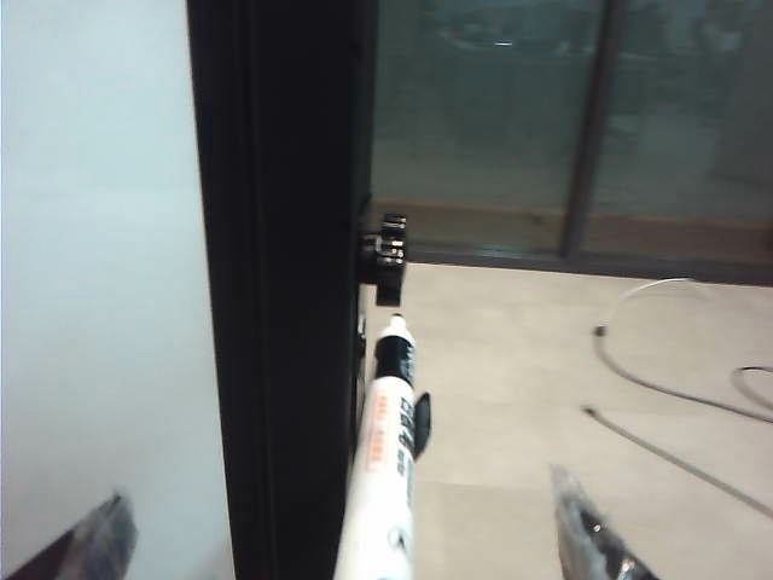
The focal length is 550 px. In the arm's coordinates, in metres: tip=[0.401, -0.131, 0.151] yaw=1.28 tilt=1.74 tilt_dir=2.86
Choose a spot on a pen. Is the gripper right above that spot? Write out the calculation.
Pen: at (389, 448)
Spot straight below the gripper: (339, 579)
Offset right in the image ≈ 0.008 m
Offset up in the image ≈ 0.038 m
Image right, in the arm's axes = (cos(yaw), sin(yaw)) = (cos(1.28), sin(1.28)) = (0.287, 0.958)
Image up, in the arm's axes = (-sin(yaw), cos(yaw)) = (-0.958, 0.287)
Move = offset right · image right + offset up · image up = 0.008 · (0.287, 0.958) + 0.038 · (-0.958, 0.287) = (-0.034, 0.019) m
New position = tip + move = (0.401, -0.131) + (-0.034, 0.019) = (0.367, -0.112) m
Length of the move = √((-0.034)² + 0.019²) = 0.039 m
Lined up (within 0.02 m)? 0.039 ≥ 0.02, so no
